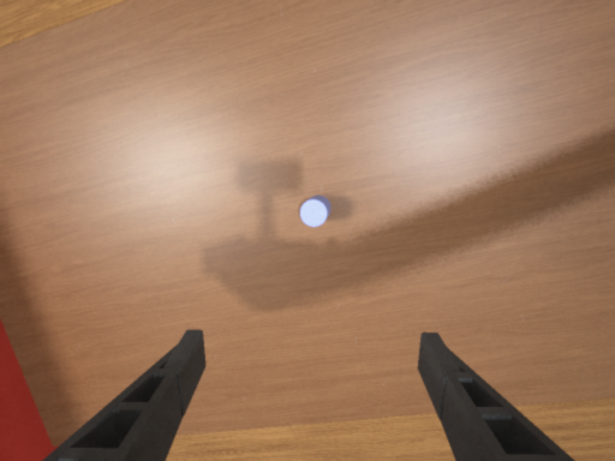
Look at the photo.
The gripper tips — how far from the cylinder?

26.1 cm.

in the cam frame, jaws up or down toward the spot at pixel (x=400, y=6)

Up.

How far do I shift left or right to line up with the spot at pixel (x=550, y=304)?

27.2 cm right.

